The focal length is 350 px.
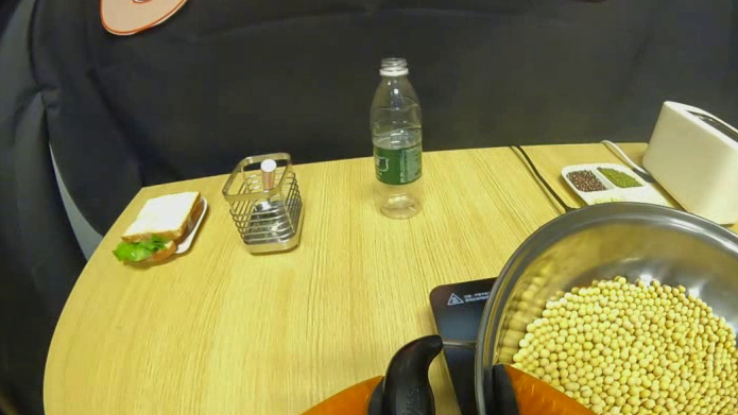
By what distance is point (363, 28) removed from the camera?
53.6 cm

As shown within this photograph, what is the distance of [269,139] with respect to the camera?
680mm

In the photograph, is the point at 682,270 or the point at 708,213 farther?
the point at 708,213

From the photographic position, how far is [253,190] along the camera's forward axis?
0.423 meters

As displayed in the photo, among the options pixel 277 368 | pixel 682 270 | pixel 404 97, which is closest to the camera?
pixel 682 270

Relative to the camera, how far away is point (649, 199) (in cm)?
35.7

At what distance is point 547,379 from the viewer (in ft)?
0.526

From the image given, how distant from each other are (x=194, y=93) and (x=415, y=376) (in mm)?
701

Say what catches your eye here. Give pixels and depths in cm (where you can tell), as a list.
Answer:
- round stainless-steel pot (663, 325): 17.1 cm
- sandwich (160, 228): 41.1 cm
- wire basket (267, 203)
- clear plastic bottle (395, 140)

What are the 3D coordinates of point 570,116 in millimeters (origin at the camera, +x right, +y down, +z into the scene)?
(425, -231, 615)

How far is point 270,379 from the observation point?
0.888 feet

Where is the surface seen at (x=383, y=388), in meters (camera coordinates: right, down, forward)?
(0.002, 0.085, 0.123)

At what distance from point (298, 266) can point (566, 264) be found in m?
0.294

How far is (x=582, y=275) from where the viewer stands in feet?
0.692

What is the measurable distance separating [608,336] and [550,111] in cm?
59.1

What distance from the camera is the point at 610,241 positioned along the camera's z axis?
20.2 cm

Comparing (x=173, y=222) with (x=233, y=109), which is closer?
(x=173, y=222)

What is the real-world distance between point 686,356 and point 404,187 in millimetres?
370
